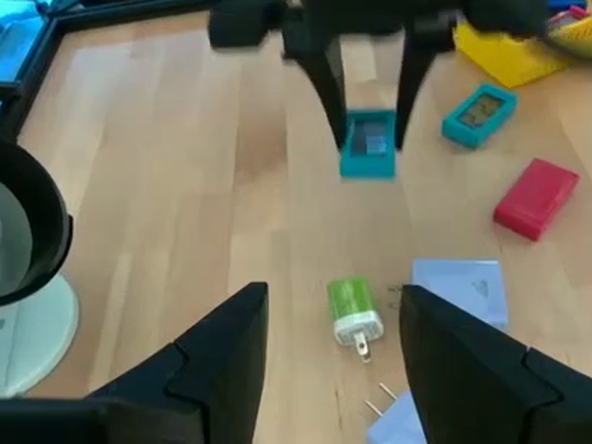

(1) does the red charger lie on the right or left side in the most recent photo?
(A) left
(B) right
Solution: (B) right
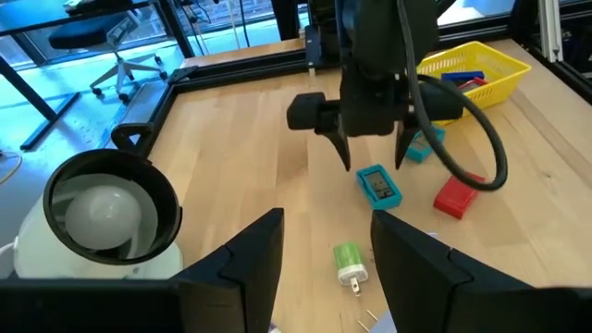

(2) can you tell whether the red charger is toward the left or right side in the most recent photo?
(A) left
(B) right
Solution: (B) right
